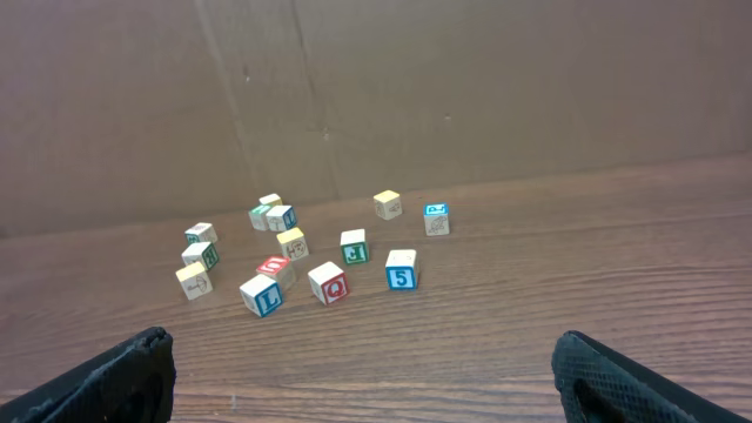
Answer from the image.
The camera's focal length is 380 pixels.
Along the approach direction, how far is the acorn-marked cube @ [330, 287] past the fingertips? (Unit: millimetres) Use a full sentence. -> Along the tool axis, the acorn-marked cube @ [330, 287] sits beyond the tool tip by 257 millimetres.
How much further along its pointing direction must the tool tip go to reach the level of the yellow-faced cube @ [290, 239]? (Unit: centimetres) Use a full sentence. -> Along where the gripper points, the separation between its tips and the yellow-faced cube @ [290, 239] is 35.6 centimetres.
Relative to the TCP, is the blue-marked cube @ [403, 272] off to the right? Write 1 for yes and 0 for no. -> 1
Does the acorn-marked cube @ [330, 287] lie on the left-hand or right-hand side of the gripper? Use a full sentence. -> To line up with the acorn-marked cube @ [330, 287], the gripper must shift left.
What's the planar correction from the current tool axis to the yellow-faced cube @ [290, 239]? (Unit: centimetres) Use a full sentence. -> In gripper coordinates, pointing the fingers straight at the yellow-faced cube @ [290, 239] calls for a shift of 10.7 centimetres to the left and 16.5 centimetres down.
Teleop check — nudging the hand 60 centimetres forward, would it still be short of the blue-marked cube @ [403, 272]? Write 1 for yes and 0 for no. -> 0
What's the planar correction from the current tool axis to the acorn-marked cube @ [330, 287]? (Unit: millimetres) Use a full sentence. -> The alignment correction needed for the acorn-marked cube @ [330, 287] in the gripper's frame is 46 millimetres to the left and 168 millimetres down.
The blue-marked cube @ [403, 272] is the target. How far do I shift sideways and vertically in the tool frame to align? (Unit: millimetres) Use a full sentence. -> The in-plane displacement from the gripper axis to the blue-marked cube @ [403, 272] amounts to 30 millimetres to the right and 151 millimetres down.
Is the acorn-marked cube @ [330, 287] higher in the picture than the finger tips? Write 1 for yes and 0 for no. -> 1.
